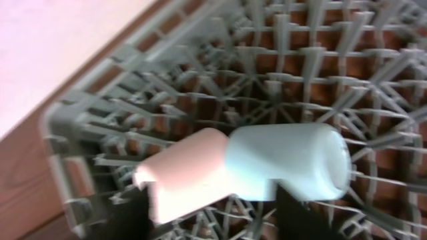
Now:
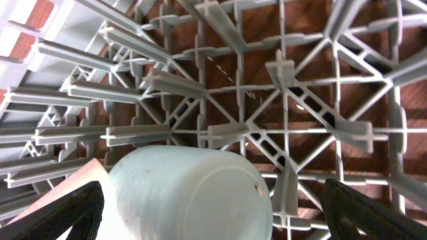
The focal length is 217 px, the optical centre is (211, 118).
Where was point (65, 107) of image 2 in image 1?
[151, 95]
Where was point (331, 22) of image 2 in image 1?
[380, 74]
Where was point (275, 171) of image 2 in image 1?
hidden
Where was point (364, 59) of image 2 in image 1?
[395, 102]
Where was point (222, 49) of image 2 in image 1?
[297, 77]
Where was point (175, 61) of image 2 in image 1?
[258, 79]
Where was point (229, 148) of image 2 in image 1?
hidden
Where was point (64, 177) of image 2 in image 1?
[135, 150]
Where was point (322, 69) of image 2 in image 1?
[365, 104]
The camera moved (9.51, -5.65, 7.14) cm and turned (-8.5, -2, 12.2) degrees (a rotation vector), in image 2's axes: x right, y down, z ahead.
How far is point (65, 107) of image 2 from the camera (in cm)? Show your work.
In image 1: (151, 95)
Lens distortion: small
With the camera's turn undone = (151, 95) rotated by (8.5, 2, -12.2) degrees = (151, 75)
Parallax in x = 151 - 65 = 86 px
Pixels from centre = 151 - 211 = -60 px
Depth = (focal length × move right - pixels from centre × move ahead) / parallax = (217 × 9.51 - (-60) × 7.14) / 86 = (2063.67 - (-428.4)) / 86 = 2492.07 / 86 = 29.0 cm
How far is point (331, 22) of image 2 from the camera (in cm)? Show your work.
In image 1: (380, 74)
Lens distortion: small
With the camera's turn undone = (380, 74) rotated by (8.5, 2, -12.2) degrees = (385, -2)
Parallax in x = 385 - 331 = 54 px
Pixels from centre = 385 - 211 = 174 px
Depth = (focal length × move right - pixels from centre × move ahead) / parallax = (217 × 9.51 - 174 × 7.14) / 54 = (2063.67 - 1242.36) / 54 = 821.31 / 54 = 15.2 cm
